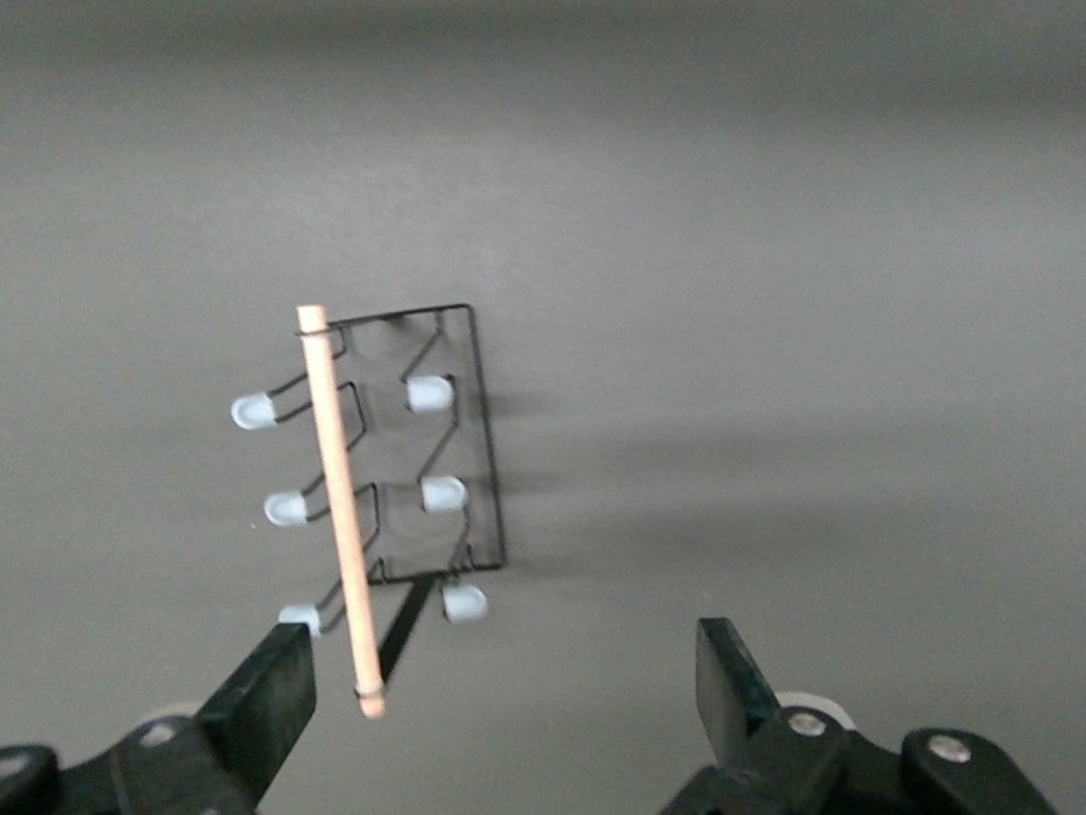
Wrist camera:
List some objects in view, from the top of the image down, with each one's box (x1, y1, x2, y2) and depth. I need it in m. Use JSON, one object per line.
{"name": "black wire rack", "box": [243, 302, 507, 584], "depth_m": 0.551}
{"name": "wooden dowel", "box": [297, 306, 385, 718], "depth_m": 0.358}

